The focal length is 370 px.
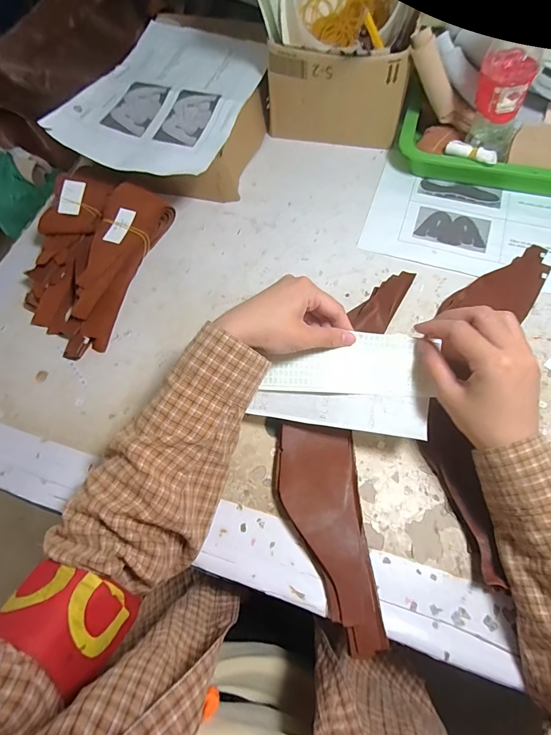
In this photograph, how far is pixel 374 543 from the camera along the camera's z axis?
0.329 m

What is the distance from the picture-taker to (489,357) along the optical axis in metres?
0.270

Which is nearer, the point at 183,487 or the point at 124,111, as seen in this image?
the point at 183,487

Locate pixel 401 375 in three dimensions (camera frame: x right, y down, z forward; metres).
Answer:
(0.115, 0.007, 0.340)

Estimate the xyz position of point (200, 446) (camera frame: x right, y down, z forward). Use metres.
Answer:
(-0.062, 0.064, 0.304)

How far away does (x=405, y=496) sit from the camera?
1.129ft

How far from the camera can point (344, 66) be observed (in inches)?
17.62

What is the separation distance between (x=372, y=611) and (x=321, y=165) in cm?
54.1

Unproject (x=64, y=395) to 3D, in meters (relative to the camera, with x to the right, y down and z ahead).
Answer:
(-0.229, 0.031, 0.403)

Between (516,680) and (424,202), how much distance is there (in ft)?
1.658

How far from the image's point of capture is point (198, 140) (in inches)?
18.27

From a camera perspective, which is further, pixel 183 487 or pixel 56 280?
pixel 56 280

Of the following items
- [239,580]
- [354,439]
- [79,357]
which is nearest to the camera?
[239,580]

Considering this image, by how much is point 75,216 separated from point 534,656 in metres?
0.620

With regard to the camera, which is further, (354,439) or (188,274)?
(188,274)

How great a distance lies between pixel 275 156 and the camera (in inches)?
21.74

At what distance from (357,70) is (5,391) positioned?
55.3cm

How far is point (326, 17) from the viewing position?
1.602ft

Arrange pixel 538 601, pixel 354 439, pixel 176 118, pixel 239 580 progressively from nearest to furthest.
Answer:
pixel 538 601
pixel 239 580
pixel 354 439
pixel 176 118

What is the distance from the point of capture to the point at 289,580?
31.9cm

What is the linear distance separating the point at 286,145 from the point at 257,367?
0.416m

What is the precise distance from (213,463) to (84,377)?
0.201m

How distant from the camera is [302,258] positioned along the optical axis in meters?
0.467
